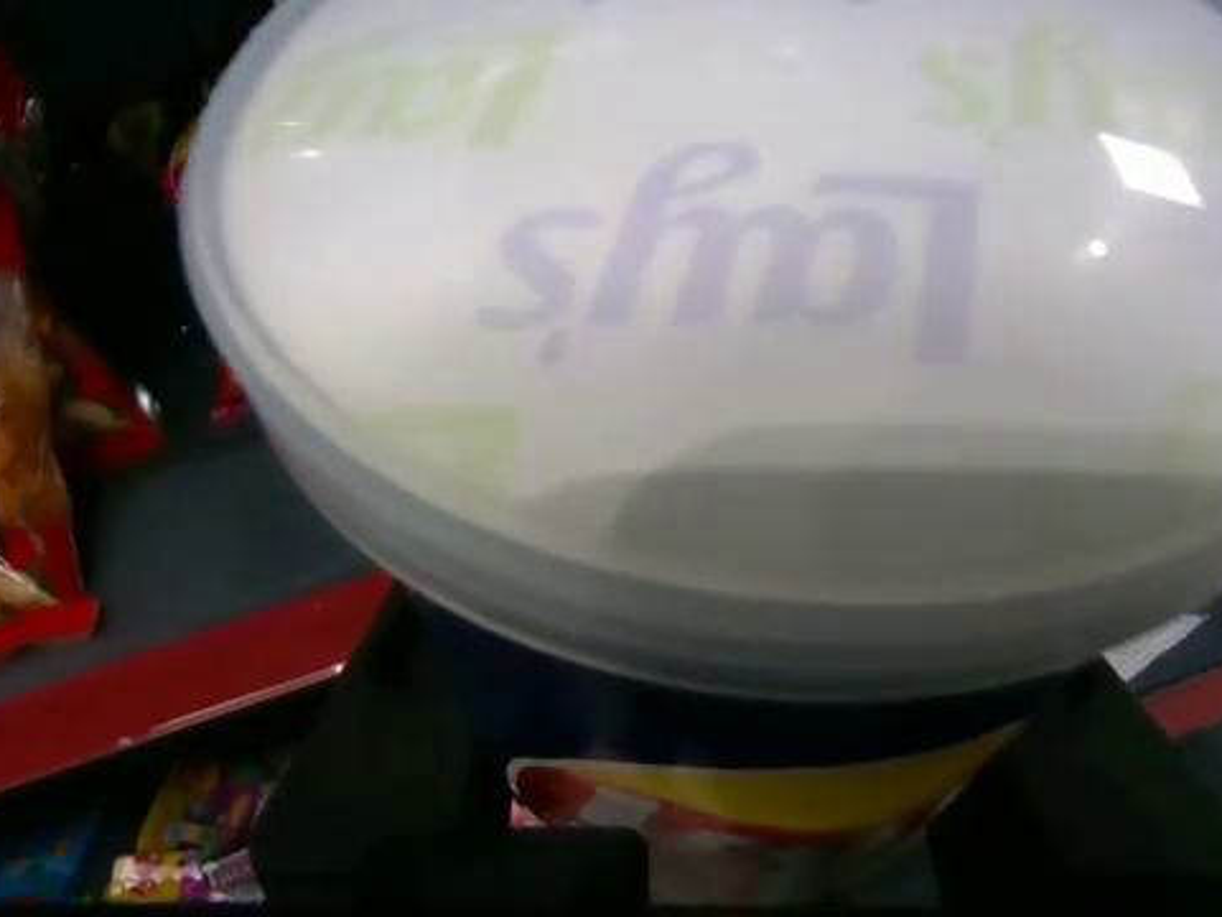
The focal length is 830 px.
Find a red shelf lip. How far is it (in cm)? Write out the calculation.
Pixel: (276, 650)
Edges: (91, 672), (117, 749)
Span in pixels = √((117 − 91)² + (749 − 672)²) = 81 px
Real span ≈ 3.7 cm
Depth = focal length × real span ÷ span in pixels = 830 × 3.7 ÷ 81 = 37.9 cm
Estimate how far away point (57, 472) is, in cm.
43.1
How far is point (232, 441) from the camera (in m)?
0.49
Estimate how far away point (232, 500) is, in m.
0.44
